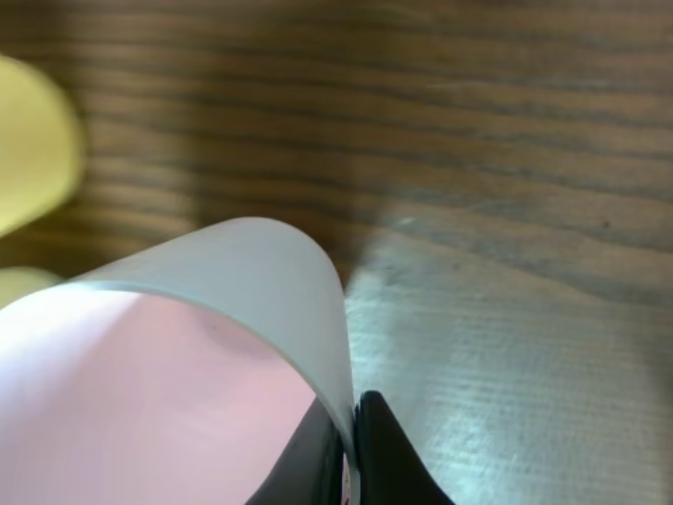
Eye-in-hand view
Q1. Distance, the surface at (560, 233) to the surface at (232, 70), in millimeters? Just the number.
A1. 125

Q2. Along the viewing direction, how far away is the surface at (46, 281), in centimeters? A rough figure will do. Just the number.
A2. 18

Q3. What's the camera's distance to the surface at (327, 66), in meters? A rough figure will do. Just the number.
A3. 0.15

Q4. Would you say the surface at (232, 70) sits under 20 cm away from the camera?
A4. Yes.

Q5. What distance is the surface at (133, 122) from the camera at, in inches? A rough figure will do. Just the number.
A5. 6

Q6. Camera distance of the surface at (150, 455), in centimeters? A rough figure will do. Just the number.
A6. 12

